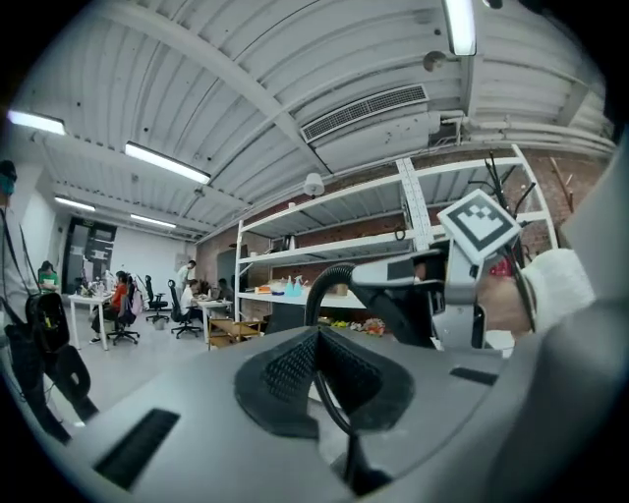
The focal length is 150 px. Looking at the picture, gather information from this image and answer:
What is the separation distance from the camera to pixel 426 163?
139.7 cm

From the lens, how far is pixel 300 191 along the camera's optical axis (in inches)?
89.34

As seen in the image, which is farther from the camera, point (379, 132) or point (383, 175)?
point (383, 175)

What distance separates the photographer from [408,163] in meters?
0.90

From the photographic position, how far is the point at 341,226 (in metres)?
1.82

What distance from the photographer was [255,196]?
294.8 cm

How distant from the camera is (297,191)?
2.27 metres

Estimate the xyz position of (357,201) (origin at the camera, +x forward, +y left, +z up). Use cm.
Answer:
(131.6, -36.3, 46.7)

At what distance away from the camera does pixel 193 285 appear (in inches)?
116.13

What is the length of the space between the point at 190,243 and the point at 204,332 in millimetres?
4121

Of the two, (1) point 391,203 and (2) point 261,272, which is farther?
(2) point 261,272

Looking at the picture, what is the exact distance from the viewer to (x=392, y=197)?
123.2 cm

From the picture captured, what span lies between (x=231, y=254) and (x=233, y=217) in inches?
57.91

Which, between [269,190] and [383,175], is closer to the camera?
[383,175]

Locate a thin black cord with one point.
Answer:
(341,418)

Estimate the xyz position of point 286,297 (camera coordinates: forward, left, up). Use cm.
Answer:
(133.4, 29.3, -42.0)

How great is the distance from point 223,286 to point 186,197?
2.15 meters

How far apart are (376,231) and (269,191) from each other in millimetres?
2255
